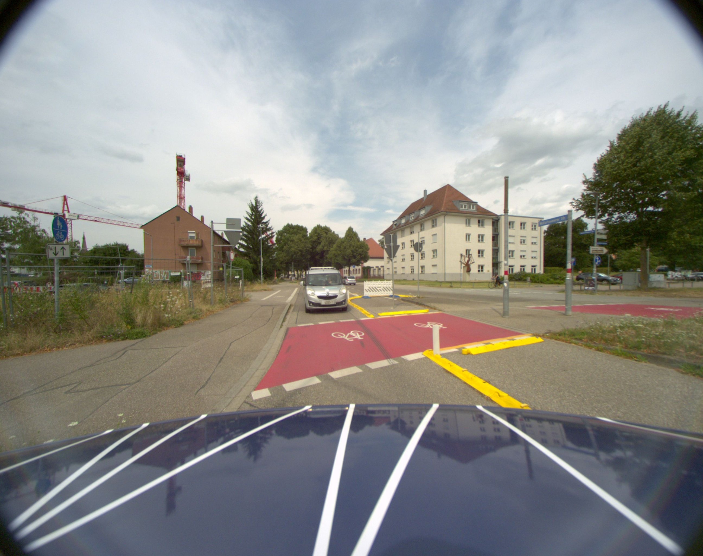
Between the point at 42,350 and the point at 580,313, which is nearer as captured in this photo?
the point at 42,350

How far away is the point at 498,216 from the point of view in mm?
45580

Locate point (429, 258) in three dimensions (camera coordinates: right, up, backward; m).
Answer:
(14.08, 4.12, -45.22)

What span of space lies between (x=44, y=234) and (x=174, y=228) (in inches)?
1050

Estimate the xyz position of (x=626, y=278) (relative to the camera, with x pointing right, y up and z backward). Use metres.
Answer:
(22.08, 0.21, -19.90)

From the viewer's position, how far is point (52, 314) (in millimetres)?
5951

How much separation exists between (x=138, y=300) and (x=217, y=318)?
8.17ft

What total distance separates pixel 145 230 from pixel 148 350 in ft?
145

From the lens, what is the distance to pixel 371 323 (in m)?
7.94

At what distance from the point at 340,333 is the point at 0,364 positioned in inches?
255

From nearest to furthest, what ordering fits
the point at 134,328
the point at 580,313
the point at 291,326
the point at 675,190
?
the point at 134,328 < the point at 291,326 < the point at 580,313 < the point at 675,190

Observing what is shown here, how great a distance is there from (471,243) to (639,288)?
26.8m

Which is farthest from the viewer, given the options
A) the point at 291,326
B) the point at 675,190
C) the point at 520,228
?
the point at 520,228

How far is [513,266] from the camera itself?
153ft

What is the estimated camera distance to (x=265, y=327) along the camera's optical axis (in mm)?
7832

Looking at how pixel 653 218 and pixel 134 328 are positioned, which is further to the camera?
pixel 653 218

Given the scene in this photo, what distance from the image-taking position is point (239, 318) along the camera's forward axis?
8.92 metres

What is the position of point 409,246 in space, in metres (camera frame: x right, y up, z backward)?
(11.93, 7.17, -51.90)

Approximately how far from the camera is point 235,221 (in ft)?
32.1

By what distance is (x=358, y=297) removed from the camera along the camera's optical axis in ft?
59.3

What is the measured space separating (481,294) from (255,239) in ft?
153

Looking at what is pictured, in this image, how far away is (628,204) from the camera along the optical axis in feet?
57.8

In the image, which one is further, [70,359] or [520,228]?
[520,228]
